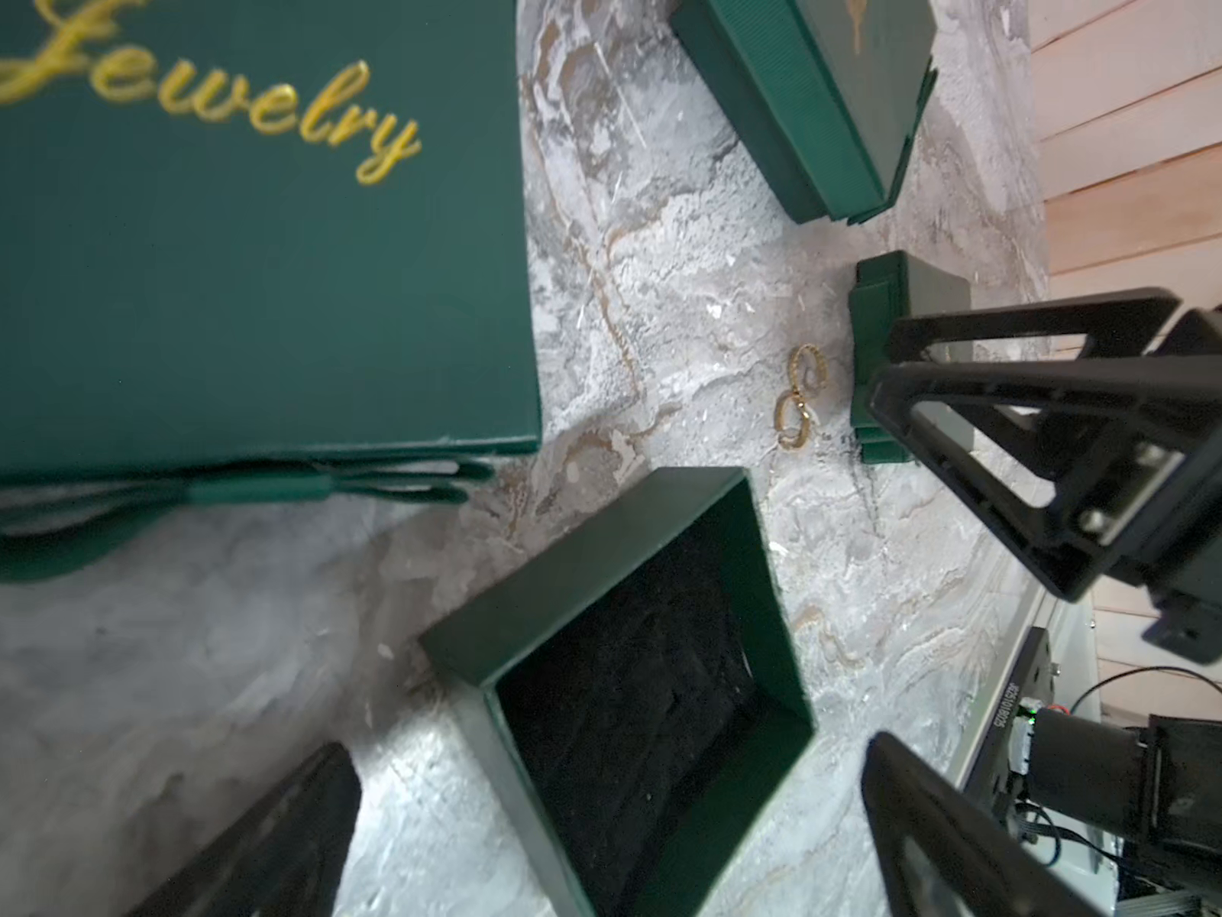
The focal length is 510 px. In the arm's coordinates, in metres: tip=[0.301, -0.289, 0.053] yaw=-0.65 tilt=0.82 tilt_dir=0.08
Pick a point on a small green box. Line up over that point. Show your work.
Small green box: pixel (578, 673)
Where the gripper would land: (542, 717)
Error right in the picture ≈ 0.010 m
Error up in the picture ≈ 0.007 m
Picture right, in the arm's axes = (cos(yaw), sin(yaw)) = (cos(-0.65), sin(-0.65)) = (0.796, -0.605)
Picture up, in the arm's axes = (-sin(yaw), cos(yaw)) = (0.605, 0.796)
Move = error right * picture right + error up * picture up = 0.010 * (0.796, -0.605) + 0.007 * (0.605, 0.796) = (0.012, 0.000) m
Goal = tip + move = (0.301, -0.289) + (0.012, 0.000) = (0.313, -0.289) m
Distance to move = sqrt(0.012^2 + 0.000^2) = 0.012 m
Lined up to begin with (within 0.02 m)? 0.012 < 0.02, so yes
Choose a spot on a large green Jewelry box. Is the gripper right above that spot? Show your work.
Large green Jewelry box: pixel (211, 284)
Where the gripper would land: (542, 717)
Error right in the picture ≈ -0.060 m
Error up in the picture ≈ 0.069 m
Picture right, in the arm's axes = (cos(yaw), sin(yaw)) = (cos(-0.65), sin(-0.65)) = (0.796, -0.605)
Picture up, in the arm's axes = (-sin(yaw), cos(yaw)) = (0.605, 0.796)
Move = error right * picture right + error up * picture up = -0.060 * (0.796, -0.605) + 0.069 * (0.605, 0.796) = (-0.006, 0.091) m
Goal = tip + move = (0.301, -0.289) + (-0.006, 0.091) = (0.295, -0.198) m
Distance to move = sqrt((-0.006)^2 + 0.091^2) = 0.091 m
Lined up (within 0.02 m)? 0.091 >= 0.02, so no
